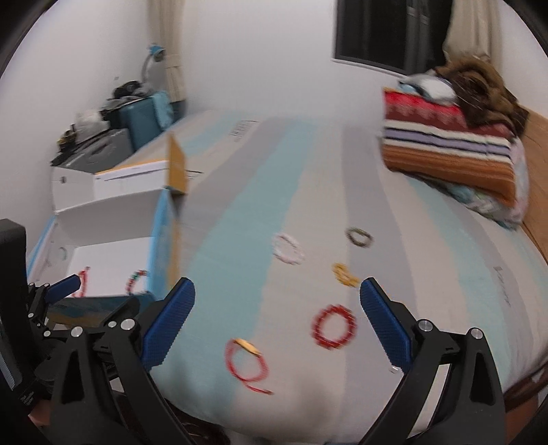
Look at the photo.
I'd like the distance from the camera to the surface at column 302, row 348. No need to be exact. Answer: 28 centimeters from the camera.
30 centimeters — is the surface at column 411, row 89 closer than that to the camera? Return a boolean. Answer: false
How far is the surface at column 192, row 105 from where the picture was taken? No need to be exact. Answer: The camera is 122 centimeters from the surface at column 192, row 105.
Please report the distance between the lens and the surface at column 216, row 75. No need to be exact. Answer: Roughly 107 centimeters.
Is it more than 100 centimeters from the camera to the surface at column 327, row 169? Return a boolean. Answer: false
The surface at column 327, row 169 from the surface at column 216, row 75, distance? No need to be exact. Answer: 100 centimeters
